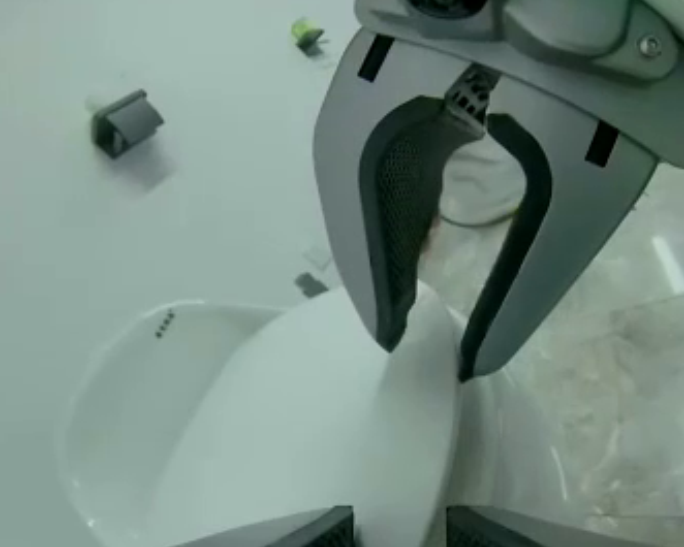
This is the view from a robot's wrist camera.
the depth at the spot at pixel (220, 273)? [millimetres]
910 millimetres
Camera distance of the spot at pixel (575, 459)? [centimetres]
35.5 centimetres
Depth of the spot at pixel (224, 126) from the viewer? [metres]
1.103 metres
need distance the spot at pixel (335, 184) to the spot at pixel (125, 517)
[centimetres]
46.5 centimetres
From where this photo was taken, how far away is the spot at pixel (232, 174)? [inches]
41.6 inches
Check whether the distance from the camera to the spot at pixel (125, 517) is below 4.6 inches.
no
